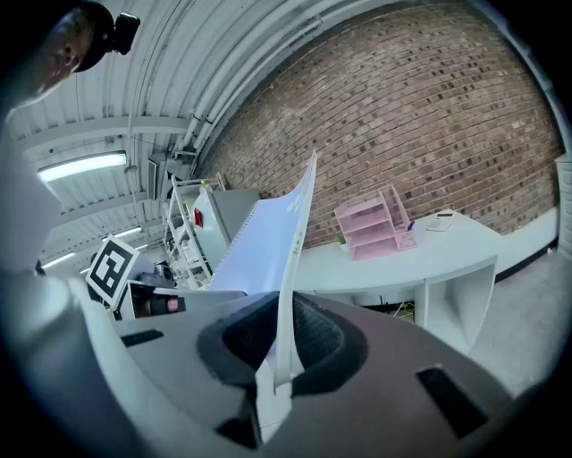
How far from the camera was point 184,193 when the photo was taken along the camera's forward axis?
128.6 centimetres

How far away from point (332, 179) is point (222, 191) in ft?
2.827

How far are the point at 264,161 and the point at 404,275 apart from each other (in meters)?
1.361

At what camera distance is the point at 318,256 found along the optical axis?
944 mm

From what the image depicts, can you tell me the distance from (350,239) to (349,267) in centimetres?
14.2

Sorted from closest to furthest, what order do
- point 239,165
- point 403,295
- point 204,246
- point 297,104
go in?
point 403,295
point 297,104
point 204,246
point 239,165

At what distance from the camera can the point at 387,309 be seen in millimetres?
832

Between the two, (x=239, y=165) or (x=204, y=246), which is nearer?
(x=204, y=246)

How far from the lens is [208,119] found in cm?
116.8

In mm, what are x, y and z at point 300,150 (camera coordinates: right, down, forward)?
(124, -625, 1024)

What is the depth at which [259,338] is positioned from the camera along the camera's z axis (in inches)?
3.17

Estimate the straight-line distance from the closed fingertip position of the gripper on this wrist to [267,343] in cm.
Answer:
4.4

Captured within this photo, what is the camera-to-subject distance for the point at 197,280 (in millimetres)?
1750

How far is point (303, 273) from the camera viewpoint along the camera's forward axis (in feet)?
2.592

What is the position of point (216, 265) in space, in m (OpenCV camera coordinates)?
(-0.615, 0.346, 1.104)

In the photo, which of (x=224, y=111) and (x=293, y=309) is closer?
(x=293, y=309)

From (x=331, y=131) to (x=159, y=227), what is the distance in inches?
188.82

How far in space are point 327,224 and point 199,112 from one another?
1722 mm

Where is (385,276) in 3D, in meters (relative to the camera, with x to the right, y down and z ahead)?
(0.371, 0.187, 0.417)

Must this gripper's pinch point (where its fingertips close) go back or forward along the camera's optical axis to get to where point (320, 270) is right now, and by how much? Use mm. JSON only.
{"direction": "forward", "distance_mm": 618}

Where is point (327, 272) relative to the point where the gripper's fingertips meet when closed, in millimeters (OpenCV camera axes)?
(227, 188, 564)

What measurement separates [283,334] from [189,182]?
5.592ft

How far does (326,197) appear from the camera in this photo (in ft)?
3.348

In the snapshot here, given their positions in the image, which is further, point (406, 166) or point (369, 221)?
point (406, 166)

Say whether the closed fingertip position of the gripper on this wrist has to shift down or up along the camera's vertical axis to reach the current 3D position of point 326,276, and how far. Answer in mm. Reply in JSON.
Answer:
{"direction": "down", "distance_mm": 197}

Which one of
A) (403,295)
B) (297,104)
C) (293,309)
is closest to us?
(293,309)

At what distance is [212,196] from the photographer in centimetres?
91.5
